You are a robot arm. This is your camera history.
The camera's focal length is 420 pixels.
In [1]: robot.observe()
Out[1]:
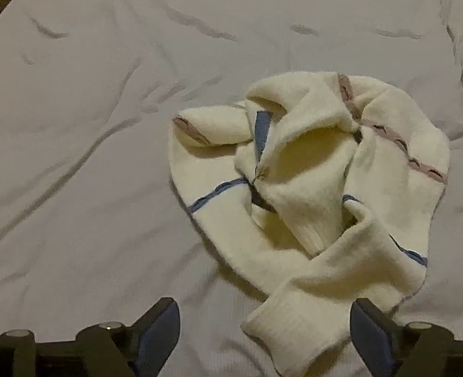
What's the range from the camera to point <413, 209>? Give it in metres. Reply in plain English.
In camera coordinates, point <413, 209> has a depth of 0.503 meters.
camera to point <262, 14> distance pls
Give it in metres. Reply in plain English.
The depth at point <262, 14> is 0.832 meters.
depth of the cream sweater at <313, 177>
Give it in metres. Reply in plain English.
Along the camera's viewing axis, the cream sweater at <313, 177> is 0.467 meters out.
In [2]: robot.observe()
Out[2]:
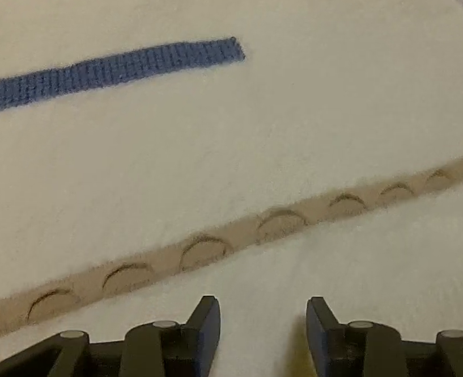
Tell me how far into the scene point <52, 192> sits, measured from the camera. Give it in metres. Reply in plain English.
The distance between the lens and point <52, 192> is 0.194 meters.
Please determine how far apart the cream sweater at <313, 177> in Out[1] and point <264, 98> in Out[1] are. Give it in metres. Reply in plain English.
From the cream sweater at <313, 177> in Out[1] to point <264, 98> in Out[1] it is 0.142 meters.
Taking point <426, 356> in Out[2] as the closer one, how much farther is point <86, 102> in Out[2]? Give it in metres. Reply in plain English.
Along the optical axis, point <86, 102> in Out[2] is offset behind point <426, 356> in Out[2] by 0.129 meters.
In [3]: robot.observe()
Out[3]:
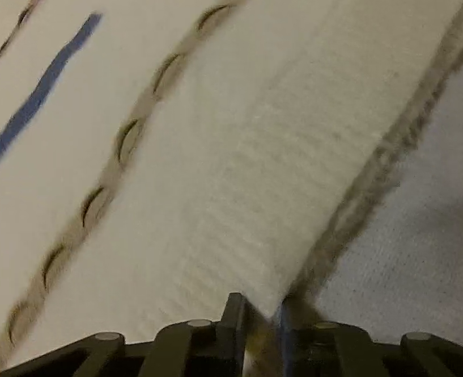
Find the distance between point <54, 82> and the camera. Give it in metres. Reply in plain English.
The depth at point <54, 82> is 0.289 meters.
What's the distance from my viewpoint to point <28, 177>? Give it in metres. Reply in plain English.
Relative to the camera, point <28, 177> sits at a depth of 0.263 meters.
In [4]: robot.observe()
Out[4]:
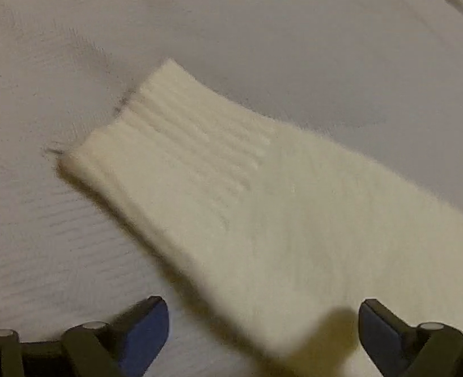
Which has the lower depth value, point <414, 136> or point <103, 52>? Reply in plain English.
Depth-wise, of point <414, 136> and point <103, 52>, the nearer is point <103, 52>.
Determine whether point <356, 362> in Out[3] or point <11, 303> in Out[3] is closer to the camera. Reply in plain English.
The nearer to the camera, of point <356, 362> in Out[3] and point <11, 303> in Out[3], is point <356, 362> in Out[3].
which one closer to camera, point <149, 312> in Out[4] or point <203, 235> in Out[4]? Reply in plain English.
Point <149, 312> in Out[4] and point <203, 235> in Out[4] differ in depth, and the closer of them is point <149, 312> in Out[4].
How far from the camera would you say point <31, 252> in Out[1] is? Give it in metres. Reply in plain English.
The camera is separated from point <31, 252> in Out[1] by 0.553 meters.
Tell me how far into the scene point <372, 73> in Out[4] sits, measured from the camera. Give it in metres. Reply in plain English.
The depth at point <372, 73> in Out[4] is 0.215 meters.
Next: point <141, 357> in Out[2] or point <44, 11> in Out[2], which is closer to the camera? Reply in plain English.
Measured from the camera, the closer of point <141, 357> in Out[2] and point <44, 11> in Out[2] is point <141, 357> in Out[2].
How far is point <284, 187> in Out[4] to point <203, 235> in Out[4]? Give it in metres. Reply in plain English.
The Euclidean distance from point <284, 187> in Out[4] to point <203, 235> in Out[4] measures 0.040 meters.
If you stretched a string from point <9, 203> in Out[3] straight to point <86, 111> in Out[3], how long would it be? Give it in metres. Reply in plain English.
The distance of point <9, 203> in Out[3] from point <86, 111> in Out[3] is about 0.083 meters.
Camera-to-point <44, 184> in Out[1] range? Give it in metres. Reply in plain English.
The camera's distance to point <44, 184> in Out[1] comes out to 0.628 meters.
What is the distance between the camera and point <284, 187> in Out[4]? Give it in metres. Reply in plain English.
Point <284, 187> in Out[4] has a depth from the camera of 0.164 meters.
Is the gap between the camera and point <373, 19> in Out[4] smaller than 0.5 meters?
yes
